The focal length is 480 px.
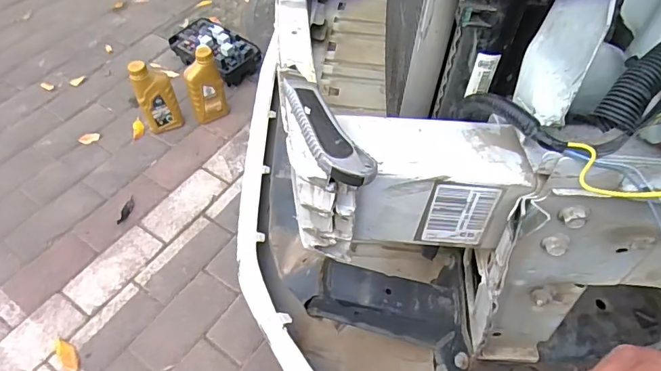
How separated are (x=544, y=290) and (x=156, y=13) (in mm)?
1431

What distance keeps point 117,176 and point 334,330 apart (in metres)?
0.729

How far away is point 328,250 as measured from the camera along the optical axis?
1.377 ft

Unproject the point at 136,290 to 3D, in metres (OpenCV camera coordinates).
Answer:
(-0.387, 0.209, 0.950)

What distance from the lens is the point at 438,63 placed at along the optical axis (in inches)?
18.25

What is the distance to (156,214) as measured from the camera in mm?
1052

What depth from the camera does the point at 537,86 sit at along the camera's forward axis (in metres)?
0.355

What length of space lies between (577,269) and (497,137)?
14.5cm

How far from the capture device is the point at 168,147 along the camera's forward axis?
118.9 centimetres

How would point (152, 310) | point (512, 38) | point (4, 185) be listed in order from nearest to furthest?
1. point (512, 38)
2. point (152, 310)
3. point (4, 185)

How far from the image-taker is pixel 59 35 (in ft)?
4.701

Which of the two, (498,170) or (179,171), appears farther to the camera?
(179,171)

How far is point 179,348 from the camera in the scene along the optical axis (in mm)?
883

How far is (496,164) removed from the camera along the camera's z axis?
0.358 meters

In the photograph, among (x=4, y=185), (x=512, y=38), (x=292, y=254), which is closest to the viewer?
(x=512, y=38)

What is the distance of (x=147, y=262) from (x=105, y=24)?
0.863 m

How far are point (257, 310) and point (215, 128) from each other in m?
0.711

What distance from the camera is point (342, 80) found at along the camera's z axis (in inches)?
38.12

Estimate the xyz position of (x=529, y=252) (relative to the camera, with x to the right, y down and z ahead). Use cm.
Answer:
(17.1, 5.8, 40.9)

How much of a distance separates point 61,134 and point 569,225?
1.228m

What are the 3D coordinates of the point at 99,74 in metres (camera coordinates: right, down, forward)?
(-0.650, -0.311, 1.339)

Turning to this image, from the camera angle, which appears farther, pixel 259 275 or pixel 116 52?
pixel 116 52
